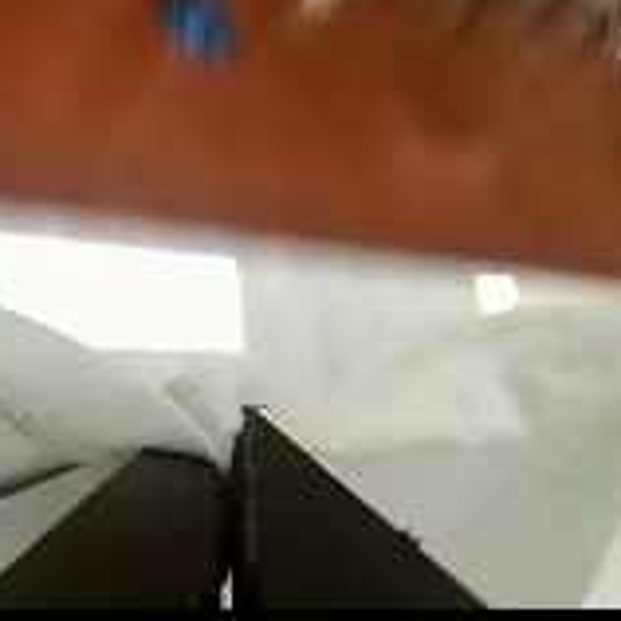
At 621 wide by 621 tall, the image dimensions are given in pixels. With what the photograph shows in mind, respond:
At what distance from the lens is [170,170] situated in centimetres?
88.1

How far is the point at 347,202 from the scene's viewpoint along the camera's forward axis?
1.018 m

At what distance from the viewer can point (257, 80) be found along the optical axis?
1.004 m

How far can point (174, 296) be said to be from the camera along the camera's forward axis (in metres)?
0.792

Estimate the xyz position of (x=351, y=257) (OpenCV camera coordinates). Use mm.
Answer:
(42, -55, 979)

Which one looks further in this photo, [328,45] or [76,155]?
[328,45]

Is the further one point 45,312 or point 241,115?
point 241,115

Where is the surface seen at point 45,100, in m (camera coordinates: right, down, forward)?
(-0.235, -0.187, 0.822)

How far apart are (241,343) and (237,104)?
0.298 meters

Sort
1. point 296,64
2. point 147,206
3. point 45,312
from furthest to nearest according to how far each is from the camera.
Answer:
point 296,64 → point 147,206 → point 45,312

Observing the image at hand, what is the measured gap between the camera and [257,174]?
0.953 m

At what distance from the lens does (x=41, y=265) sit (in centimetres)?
72.0

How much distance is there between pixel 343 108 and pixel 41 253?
454 mm

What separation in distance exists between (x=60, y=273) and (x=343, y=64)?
497 millimetres

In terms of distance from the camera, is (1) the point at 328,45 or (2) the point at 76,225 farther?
(1) the point at 328,45

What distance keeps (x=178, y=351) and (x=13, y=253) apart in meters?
0.151

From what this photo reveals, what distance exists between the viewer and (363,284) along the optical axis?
963 millimetres

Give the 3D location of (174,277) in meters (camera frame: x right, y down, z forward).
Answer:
(-0.116, -0.029, 0.805)

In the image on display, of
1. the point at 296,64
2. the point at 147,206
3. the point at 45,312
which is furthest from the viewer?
the point at 296,64

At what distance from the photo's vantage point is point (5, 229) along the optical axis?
0.723 metres

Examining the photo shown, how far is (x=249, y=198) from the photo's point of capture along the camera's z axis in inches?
36.60

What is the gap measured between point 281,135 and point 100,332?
0.366m
